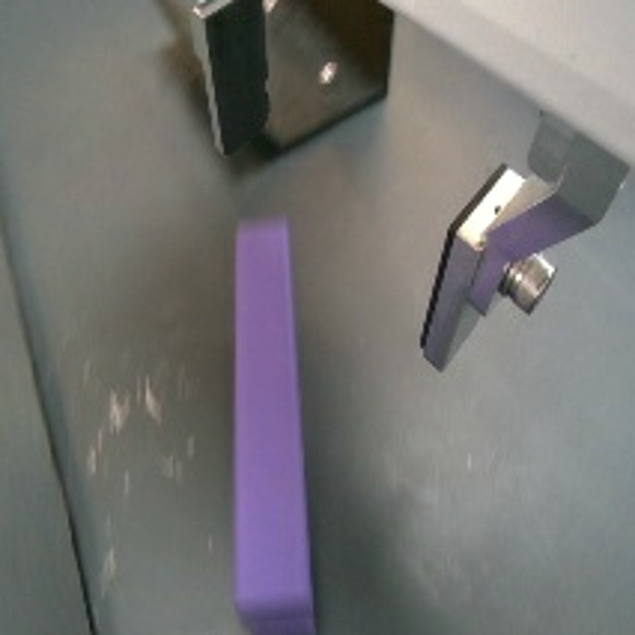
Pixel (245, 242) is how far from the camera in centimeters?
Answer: 17.1 centimeters
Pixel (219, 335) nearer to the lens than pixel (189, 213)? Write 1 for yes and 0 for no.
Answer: 1
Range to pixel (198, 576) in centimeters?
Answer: 17.0 centimeters
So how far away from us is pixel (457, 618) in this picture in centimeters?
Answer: 16.3 centimeters
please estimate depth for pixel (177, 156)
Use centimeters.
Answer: 27.0 centimeters
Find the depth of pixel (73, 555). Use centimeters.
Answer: 16.5 centimeters
